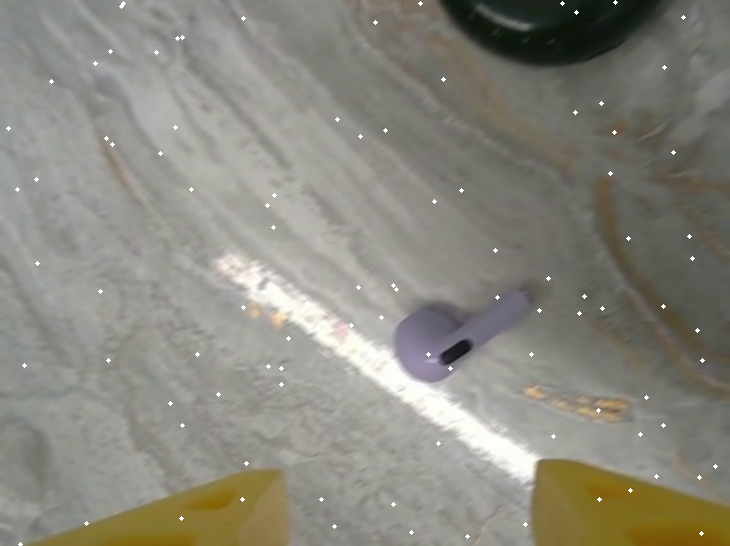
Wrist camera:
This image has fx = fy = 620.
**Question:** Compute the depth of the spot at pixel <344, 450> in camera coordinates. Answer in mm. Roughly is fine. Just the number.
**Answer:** 163

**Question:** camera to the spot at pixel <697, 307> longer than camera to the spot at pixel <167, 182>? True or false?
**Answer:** False

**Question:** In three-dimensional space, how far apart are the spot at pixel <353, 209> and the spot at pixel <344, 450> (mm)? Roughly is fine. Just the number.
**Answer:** 63

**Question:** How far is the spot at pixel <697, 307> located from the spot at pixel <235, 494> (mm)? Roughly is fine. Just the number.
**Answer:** 99

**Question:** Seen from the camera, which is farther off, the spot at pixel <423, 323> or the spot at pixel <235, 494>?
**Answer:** spot at pixel <423, 323>

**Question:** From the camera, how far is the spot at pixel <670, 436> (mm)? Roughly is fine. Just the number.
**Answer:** 131

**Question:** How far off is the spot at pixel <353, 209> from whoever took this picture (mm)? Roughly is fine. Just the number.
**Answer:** 151

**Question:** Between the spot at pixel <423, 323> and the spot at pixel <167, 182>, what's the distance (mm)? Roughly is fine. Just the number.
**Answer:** 81

